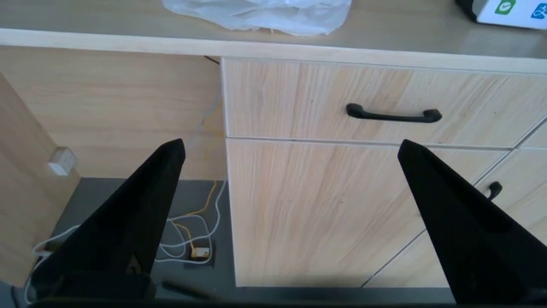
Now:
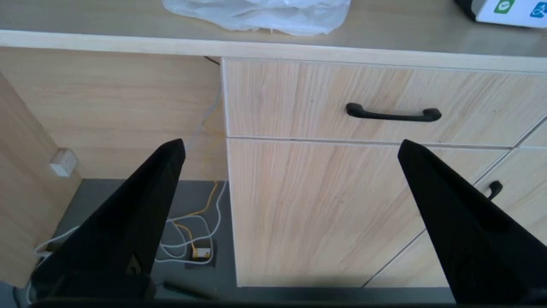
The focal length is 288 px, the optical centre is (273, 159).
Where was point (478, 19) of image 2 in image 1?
[479, 20]
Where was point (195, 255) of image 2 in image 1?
[194, 254]
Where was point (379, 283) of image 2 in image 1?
[378, 283]
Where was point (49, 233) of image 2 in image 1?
[48, 232]
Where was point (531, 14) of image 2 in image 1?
[532, 16]
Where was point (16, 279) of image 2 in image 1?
[15, 278]
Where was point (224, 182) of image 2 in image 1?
[223, 182]
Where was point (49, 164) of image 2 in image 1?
[48, 163]
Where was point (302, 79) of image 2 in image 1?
[302, 80]
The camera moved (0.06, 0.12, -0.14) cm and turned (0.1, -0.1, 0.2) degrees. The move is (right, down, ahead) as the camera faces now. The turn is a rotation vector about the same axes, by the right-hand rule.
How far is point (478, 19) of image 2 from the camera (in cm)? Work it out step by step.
Match in image 1: (479, 20)
Lens distortion: small
Without the rotation = (479, 20) rotated by (-0.1, 0.1, -0.2) degrees = (479, 20)
Disparity in x = 479 − 478 = 1 px, too small to triangulate
Depth ≈ 37.8 cm
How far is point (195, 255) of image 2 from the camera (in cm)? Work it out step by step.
Match in image 1: (194, 254)
Lens distortion: small
Without the rotation = (194, 254) rotated by (-0.1, 0.1, -0.2) degrees = (195, 255)
Disparity in x = 195 − 195 = 0 px, too small to triangulate
Depth ≈ 111.5 cm
